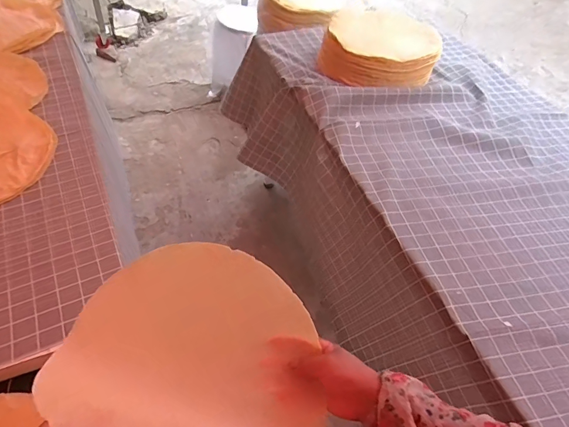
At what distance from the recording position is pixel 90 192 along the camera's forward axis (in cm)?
78.9

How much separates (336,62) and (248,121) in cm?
44.6

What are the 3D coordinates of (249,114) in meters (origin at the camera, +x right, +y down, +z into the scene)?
(-0.146, -0.407, 1.518)

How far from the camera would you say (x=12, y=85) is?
96.6 cm

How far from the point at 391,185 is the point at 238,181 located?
41.87 inches

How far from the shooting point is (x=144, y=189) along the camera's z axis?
5.824ft

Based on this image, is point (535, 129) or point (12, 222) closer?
point (12, 222)

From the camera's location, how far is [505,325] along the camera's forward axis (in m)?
0.751

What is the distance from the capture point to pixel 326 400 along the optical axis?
1.550 feet

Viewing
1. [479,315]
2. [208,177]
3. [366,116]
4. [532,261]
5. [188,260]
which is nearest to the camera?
[188,260]

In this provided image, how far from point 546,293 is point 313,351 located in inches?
23.23

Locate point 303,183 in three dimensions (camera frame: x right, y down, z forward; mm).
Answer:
(56, -95, 1180)

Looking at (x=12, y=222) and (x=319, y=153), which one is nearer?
(x=12, y=222)

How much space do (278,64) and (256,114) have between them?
0.816ft

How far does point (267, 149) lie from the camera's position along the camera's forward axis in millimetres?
1333

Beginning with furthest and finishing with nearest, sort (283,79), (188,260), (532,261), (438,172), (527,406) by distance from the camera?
(283,79) → (438,172) → (532,261) → (527,406) → (188,260)

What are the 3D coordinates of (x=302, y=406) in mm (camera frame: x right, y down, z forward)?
(20, 241, 472)

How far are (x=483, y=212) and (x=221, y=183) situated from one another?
1234mm

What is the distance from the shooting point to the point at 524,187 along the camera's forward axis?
1005 millimetres

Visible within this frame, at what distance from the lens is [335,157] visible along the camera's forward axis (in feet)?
3.353

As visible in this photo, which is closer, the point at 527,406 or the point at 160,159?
the point at 527,406

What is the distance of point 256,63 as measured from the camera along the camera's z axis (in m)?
1.441

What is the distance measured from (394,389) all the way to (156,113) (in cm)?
211.2
